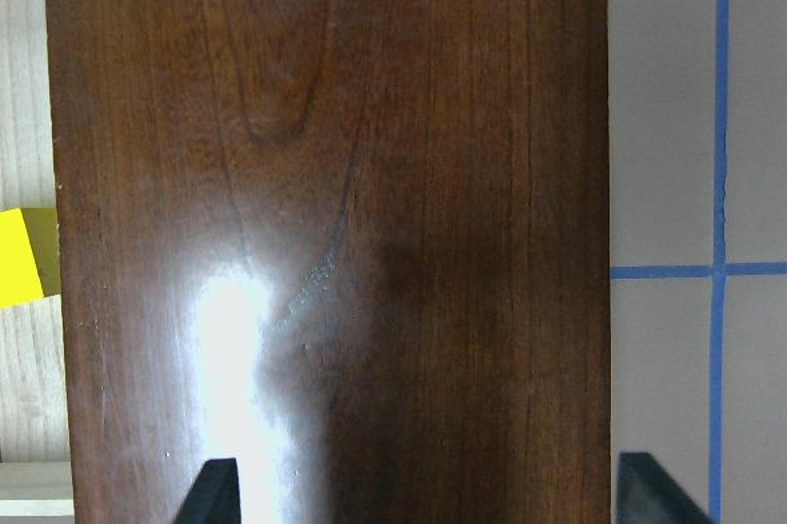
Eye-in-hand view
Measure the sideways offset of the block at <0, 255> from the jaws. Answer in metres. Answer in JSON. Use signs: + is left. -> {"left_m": 0.216}
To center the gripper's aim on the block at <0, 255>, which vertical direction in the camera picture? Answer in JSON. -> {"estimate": "up"}
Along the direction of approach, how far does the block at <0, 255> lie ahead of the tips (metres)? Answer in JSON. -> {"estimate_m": 0.175}
